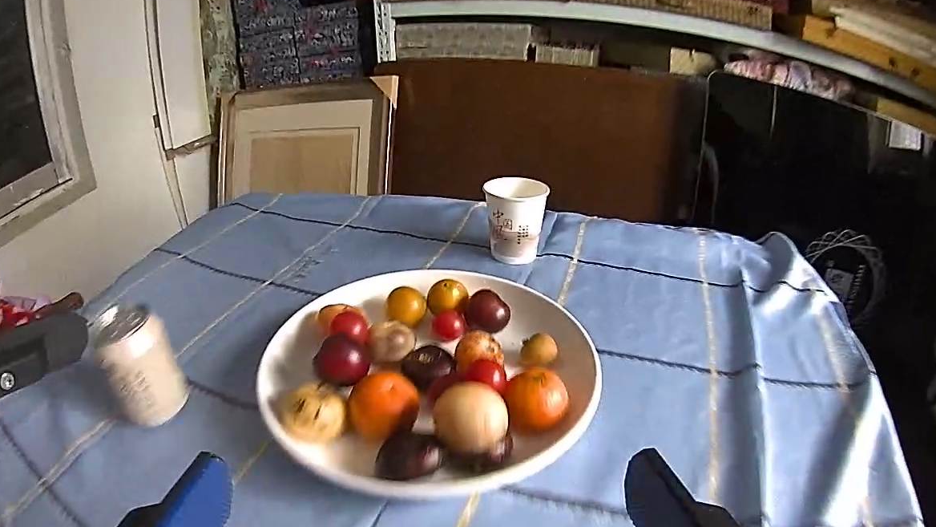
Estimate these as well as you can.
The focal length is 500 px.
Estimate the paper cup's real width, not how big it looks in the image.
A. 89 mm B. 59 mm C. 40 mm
B
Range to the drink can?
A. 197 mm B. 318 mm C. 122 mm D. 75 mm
B
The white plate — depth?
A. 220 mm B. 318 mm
B
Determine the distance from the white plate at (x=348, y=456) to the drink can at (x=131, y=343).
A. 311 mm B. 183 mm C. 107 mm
B
